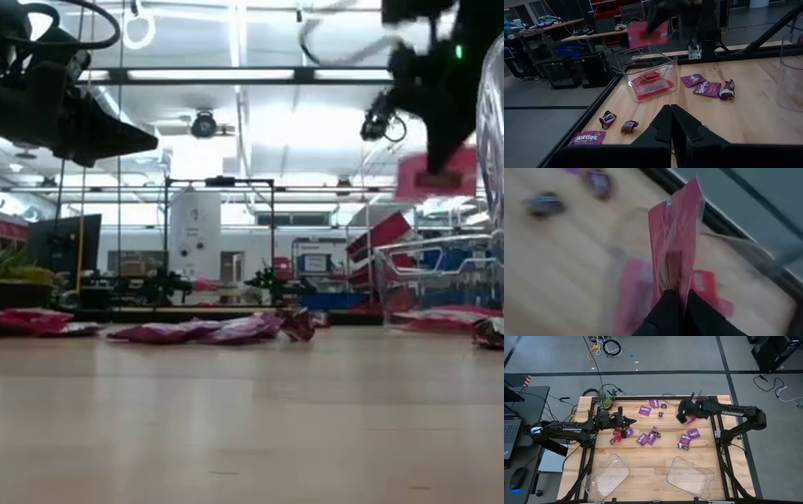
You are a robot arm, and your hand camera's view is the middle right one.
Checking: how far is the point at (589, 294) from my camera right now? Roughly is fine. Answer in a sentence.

The camera is 286 millimetres from the point at (589, 294).

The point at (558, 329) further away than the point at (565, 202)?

no

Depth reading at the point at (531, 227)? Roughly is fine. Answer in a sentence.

That's 288 millimetres.

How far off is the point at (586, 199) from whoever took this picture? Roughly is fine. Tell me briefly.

320 millimetres from the camera.

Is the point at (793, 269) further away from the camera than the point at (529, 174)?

yes

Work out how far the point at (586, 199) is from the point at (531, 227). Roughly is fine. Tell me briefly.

Roughly 78 millimetres in a straight line.

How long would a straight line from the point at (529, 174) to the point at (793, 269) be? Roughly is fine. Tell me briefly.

Close to 396 millimetres.

